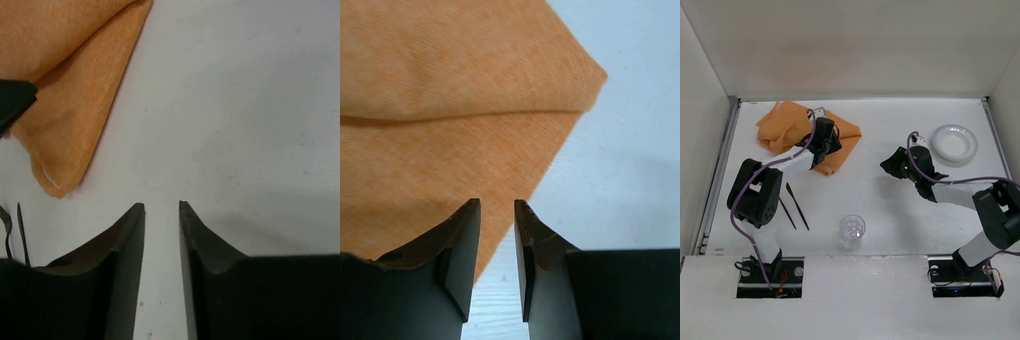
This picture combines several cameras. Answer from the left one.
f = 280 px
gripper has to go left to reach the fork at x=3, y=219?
Yes.
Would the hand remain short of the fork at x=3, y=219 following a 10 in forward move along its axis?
No.
